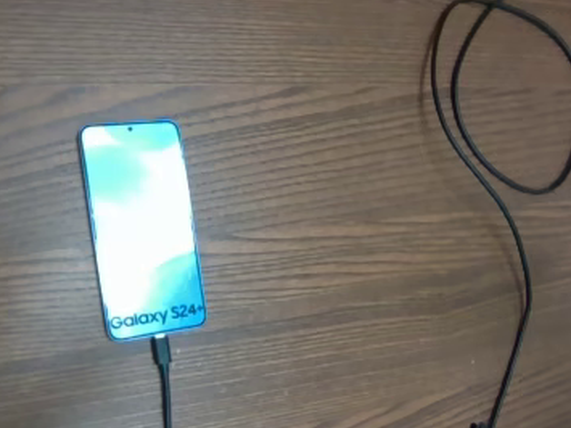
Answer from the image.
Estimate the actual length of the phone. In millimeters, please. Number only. 156
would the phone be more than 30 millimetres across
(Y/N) Y
